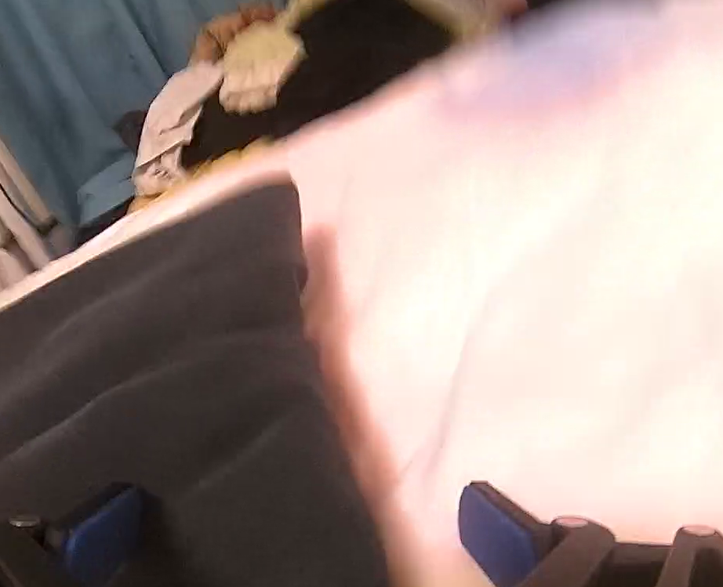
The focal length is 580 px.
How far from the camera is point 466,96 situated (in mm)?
384

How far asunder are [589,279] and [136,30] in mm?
1312

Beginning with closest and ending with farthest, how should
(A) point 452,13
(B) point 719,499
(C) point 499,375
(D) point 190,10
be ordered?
(B) point 719,499 → (C) point 499,375 → (A) point 452,13 → (D) point 190,10

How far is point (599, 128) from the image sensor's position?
294 mm

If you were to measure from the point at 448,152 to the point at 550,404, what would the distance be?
0.615 ft

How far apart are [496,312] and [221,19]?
47.15 inches

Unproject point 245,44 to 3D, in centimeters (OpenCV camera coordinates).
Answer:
(-20.5, -46.9, 100.5)

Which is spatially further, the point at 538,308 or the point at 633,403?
the point at 538,308

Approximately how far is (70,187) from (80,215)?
0.404 ft

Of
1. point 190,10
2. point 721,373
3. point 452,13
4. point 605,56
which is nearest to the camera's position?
point 721,373

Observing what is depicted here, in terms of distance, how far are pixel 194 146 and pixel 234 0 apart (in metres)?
0.509

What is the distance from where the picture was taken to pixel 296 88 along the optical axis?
877 mm

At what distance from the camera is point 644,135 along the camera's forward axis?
0.903 feet

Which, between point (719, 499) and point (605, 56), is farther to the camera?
point (605, 56)

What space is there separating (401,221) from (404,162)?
6.2cm

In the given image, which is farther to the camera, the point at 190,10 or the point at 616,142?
the point at 190,10

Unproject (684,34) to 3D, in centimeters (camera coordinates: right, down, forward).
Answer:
(23.7, -19.3, 34.8)

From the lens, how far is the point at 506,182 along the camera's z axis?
287 mm

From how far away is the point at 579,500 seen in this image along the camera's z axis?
153 millimetres

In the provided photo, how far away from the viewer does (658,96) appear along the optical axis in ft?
0.977

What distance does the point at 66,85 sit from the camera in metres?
1.209

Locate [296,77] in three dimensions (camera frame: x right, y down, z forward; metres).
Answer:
(-0.096, -0.345, 0.880)

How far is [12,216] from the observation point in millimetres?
1151
